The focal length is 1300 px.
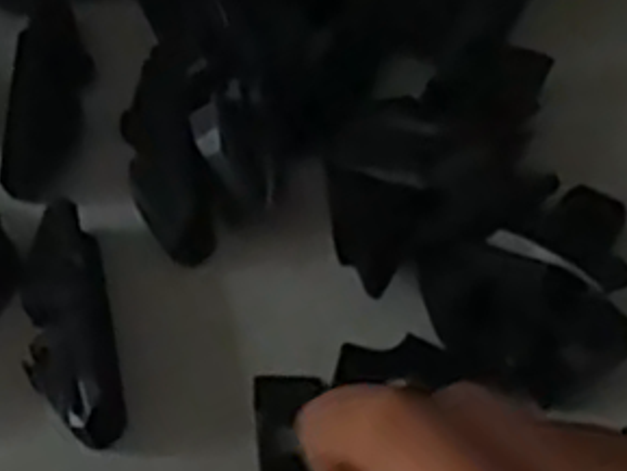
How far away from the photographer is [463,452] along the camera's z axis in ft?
0.86

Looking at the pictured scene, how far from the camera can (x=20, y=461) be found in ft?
1.10

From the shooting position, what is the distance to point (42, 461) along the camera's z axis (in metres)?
0.34

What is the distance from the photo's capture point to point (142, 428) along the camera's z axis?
1.122 feet

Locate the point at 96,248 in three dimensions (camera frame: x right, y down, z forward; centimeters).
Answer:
(-6.3, 0.3, 37.4)

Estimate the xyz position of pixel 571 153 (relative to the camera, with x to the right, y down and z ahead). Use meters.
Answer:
(0.076, -0.024, 0.413)

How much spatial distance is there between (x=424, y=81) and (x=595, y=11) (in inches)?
2.85

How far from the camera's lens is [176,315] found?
366 millimetres

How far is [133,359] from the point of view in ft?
1.17

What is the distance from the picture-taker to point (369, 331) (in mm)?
363

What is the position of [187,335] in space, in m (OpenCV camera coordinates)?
(-0.035, 0.028, 0.362)

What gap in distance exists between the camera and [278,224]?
385mm

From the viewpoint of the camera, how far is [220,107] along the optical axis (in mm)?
382
